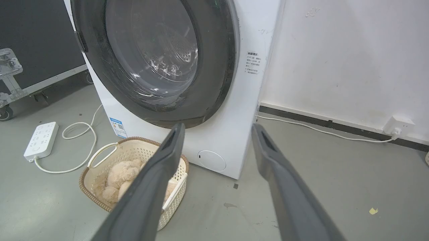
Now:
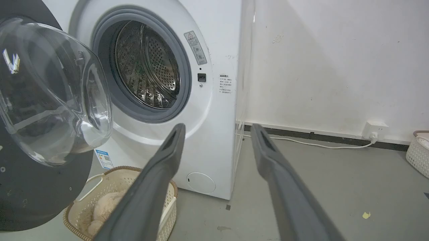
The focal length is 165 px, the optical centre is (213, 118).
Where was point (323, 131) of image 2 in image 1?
[342, 121]
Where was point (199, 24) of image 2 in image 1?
out of view
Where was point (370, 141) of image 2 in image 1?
[390, 137]
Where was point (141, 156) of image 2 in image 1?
[153, 127]
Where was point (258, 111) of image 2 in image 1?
[276, 92]
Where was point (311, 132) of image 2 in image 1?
[329, 120]
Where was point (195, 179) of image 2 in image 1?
[206, 157]
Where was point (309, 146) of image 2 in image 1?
[325, 134]
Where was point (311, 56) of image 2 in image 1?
[348, 37]
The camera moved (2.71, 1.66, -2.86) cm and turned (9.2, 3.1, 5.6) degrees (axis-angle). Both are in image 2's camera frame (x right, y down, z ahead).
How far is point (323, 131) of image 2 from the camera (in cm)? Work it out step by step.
Match in image 1: (342, 121)
Lens distortion: small
Corrected for the turn = (342, 121) rotated by (-9.2, -3.1, -5.6) degrees = (330, 135)
Disparity in x = 330 - 323 = 7 px, too small to triangulate
Depth ~ 93.0 cm
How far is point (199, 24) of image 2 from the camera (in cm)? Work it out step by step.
Match in image 1: out of view, so can't triangulate
Depth ~ 36.1 cm
